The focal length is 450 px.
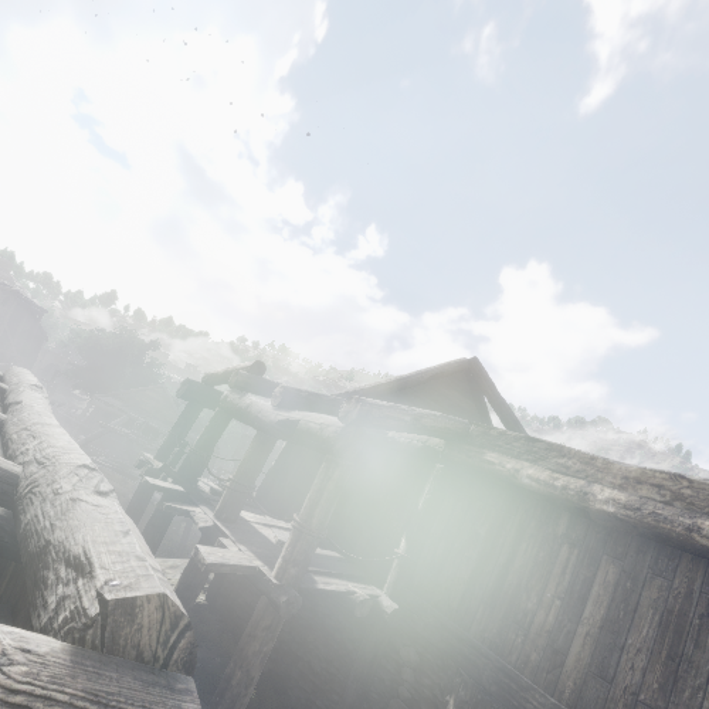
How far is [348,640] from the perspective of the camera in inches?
285

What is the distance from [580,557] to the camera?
5553 mm

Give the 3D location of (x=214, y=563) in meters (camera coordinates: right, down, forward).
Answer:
(-1.84, 2.77, 5.68)

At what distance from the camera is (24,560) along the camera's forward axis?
2.17 metres

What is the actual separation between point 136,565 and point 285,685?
7.64m

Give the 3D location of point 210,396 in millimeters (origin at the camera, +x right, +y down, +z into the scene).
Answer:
(-3809, 1163, 11721)

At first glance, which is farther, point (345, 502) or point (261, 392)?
point (261, 392)

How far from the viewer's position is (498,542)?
20.8ft

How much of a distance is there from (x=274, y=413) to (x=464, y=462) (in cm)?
329

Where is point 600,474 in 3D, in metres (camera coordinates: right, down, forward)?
(3.15, 1.58, 5.89)

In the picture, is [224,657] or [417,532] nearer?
[417,532]

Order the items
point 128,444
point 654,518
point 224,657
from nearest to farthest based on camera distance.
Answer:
point 654,518 → point 224,657 → point 128,444

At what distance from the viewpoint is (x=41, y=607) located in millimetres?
1693

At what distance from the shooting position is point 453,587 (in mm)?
6387

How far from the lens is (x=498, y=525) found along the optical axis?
6457 millimetres

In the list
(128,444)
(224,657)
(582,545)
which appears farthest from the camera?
(128,444)

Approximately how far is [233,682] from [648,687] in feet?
15.4

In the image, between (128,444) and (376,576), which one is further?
(128,444)

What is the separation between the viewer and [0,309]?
4213cm

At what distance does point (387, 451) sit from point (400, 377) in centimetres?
450

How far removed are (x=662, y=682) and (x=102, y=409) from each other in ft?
146

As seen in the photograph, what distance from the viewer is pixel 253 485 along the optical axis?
25.6 feet

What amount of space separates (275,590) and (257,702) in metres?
2.95
